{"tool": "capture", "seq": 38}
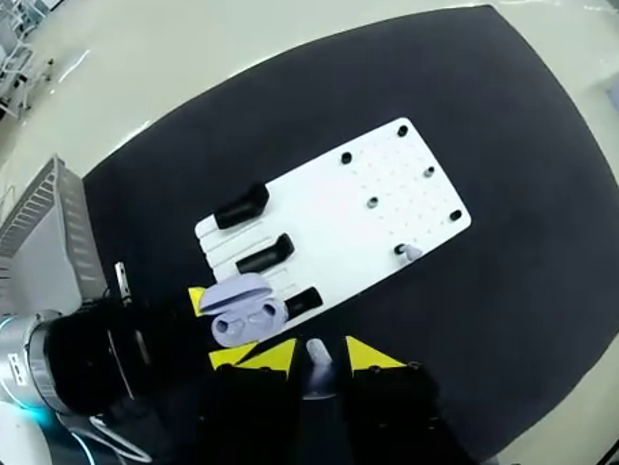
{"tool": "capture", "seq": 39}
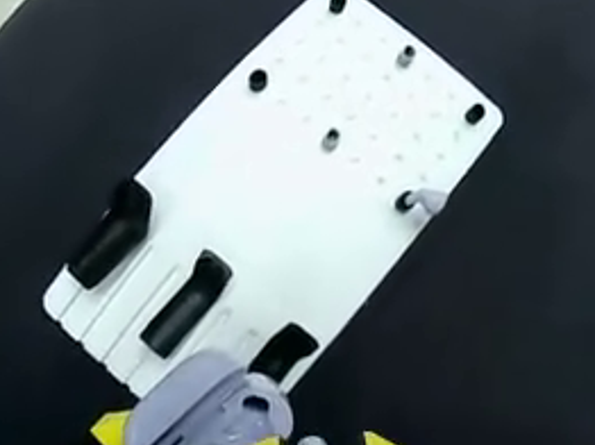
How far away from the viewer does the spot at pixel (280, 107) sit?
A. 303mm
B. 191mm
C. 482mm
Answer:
A
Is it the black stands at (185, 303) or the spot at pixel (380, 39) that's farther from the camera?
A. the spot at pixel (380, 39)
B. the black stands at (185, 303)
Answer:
A
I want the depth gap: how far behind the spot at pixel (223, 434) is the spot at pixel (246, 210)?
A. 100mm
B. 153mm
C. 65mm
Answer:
B
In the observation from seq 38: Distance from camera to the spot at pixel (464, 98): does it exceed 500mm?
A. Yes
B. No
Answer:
B
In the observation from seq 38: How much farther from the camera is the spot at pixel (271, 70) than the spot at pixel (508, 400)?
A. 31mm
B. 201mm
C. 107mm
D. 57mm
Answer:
C
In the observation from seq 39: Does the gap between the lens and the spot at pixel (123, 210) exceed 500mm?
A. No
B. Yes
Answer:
A
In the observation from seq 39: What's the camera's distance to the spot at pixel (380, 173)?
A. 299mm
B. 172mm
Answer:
A
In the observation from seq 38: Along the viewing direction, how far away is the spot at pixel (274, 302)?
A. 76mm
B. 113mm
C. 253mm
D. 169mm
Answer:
D
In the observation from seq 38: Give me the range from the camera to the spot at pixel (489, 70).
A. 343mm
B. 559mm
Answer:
A
